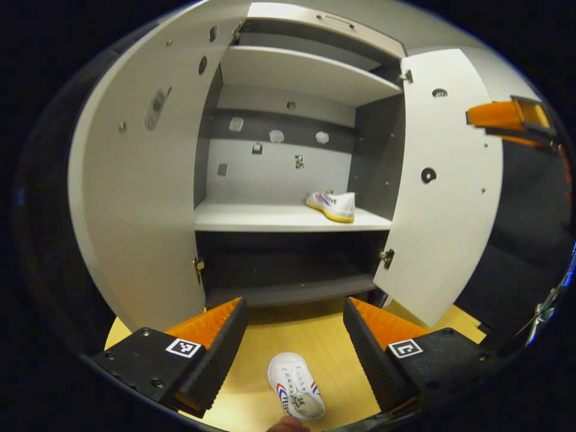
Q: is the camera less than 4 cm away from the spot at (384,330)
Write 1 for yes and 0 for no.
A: 0
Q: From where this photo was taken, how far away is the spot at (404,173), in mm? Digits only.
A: 397
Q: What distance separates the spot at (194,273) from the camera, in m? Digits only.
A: 0.314
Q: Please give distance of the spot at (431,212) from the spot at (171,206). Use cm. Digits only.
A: 45.7
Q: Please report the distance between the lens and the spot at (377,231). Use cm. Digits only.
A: 48.7
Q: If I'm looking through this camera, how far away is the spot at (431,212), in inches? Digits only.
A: 12.6
